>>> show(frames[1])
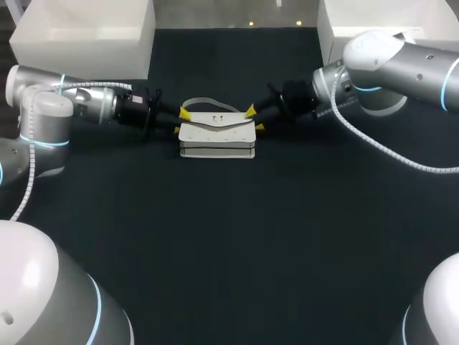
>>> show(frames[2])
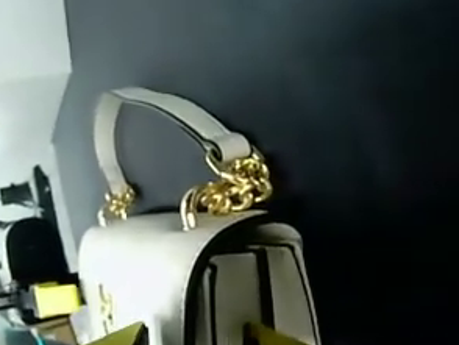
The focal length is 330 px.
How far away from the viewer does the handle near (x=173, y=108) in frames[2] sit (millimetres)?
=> 161
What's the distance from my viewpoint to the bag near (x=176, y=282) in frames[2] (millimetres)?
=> 99
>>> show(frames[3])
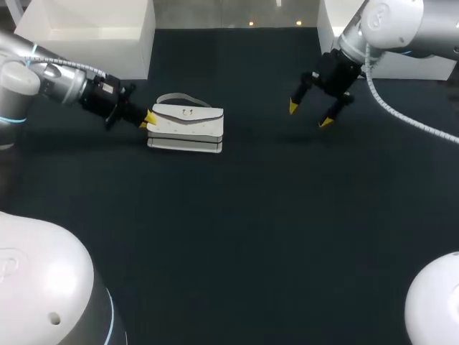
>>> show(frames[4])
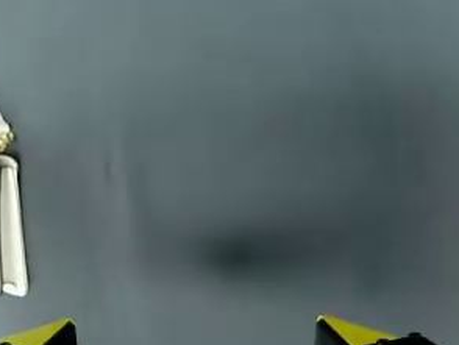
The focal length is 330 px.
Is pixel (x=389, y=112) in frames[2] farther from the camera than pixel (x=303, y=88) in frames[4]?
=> No
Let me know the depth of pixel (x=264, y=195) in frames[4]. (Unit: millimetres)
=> 178
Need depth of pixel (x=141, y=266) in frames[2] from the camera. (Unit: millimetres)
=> 123
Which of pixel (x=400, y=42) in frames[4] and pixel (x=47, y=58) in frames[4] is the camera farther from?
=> pixel (x=47, y=58) in frames[4]
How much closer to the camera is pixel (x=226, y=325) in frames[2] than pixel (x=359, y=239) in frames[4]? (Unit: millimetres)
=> 64
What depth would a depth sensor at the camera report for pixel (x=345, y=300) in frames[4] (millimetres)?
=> 161
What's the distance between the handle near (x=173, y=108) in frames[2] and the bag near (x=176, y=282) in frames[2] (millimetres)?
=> 91
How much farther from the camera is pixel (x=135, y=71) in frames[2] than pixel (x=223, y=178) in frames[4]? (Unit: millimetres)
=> 36
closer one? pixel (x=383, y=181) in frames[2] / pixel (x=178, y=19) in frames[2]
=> pixel (x=383, y=181) in frames[2]
